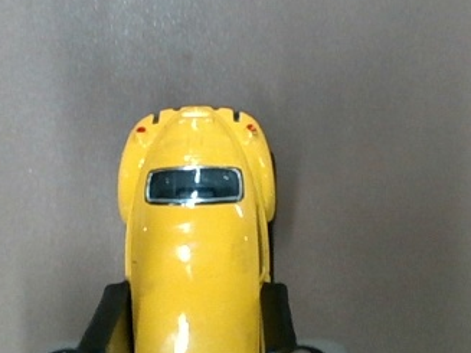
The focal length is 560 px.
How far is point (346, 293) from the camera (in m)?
0.18
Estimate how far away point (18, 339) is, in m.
0.18
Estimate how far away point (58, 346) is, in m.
0.17
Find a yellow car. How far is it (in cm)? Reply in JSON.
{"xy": [196, 176], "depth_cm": 15.3}
